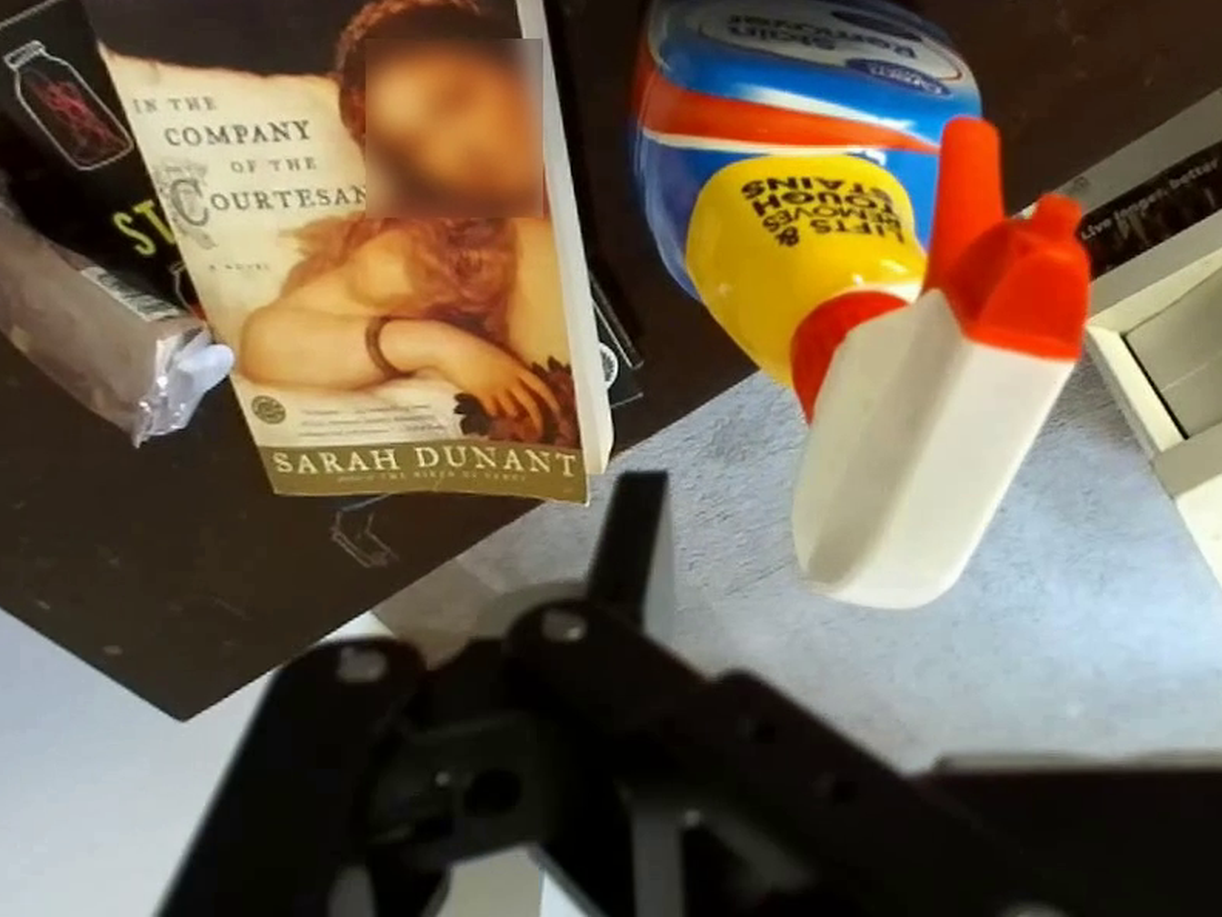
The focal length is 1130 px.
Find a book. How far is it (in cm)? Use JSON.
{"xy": [332, 70], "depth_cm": 35.0}
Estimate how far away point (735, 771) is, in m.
0.087
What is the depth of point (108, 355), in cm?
38.5
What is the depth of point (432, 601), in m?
1.727
